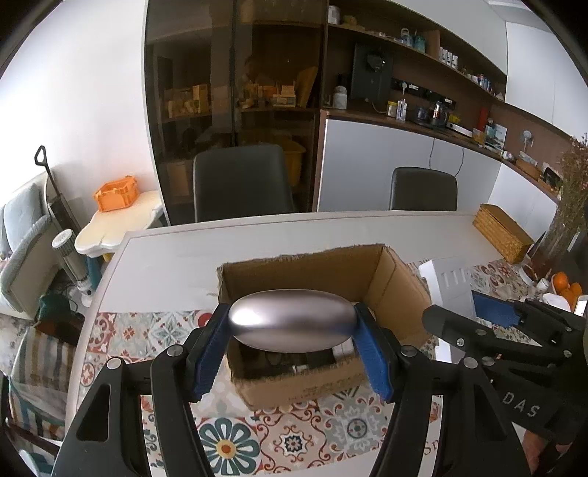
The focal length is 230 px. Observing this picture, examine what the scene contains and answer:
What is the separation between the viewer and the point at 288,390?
0.19 meters

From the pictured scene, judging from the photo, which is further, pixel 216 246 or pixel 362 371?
pixel 216 246

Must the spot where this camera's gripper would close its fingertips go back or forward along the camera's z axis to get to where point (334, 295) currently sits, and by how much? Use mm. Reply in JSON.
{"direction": "back", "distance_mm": 27}

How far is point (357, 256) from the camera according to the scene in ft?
1.00

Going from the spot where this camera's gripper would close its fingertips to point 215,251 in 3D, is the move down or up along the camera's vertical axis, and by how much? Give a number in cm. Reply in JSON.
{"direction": "up", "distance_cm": 3.1}

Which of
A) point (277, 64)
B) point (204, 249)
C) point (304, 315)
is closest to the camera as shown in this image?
point (304, 315)

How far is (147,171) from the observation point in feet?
4.06

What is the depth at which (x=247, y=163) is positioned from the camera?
0.83 metres

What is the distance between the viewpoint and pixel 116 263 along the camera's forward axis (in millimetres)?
452

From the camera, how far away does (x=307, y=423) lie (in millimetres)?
241

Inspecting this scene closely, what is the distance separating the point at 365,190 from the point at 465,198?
0.87 m

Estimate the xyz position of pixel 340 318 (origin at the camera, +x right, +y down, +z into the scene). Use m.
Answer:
(0.022, 0.031, 0.095)

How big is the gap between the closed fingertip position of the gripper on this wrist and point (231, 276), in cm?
15.8

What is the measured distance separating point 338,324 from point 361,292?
11.32 inches

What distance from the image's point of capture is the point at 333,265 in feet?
0.99

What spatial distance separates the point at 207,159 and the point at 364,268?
0.74 meters

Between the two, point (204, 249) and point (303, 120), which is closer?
point (204, 249)

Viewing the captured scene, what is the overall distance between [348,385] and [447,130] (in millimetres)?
1655

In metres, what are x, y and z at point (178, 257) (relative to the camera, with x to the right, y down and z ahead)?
(-0.266, 0.018, 0.484)

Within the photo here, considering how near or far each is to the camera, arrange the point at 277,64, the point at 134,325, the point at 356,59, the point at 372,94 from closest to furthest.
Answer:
the point at 134,325, the point at 277,64, the point at 356,59, the point at 372,94

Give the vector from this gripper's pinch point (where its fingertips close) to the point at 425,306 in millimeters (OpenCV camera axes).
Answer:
(162, 34, 102)

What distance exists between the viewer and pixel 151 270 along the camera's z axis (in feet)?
1.46

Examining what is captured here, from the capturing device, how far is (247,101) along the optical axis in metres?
0.91

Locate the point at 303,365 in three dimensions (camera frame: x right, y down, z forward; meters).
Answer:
(0.016, 0.167, 0.295)

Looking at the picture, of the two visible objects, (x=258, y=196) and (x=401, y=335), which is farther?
(x=258, y=196)

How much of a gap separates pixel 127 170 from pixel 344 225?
1480mm

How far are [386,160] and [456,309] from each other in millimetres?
1099
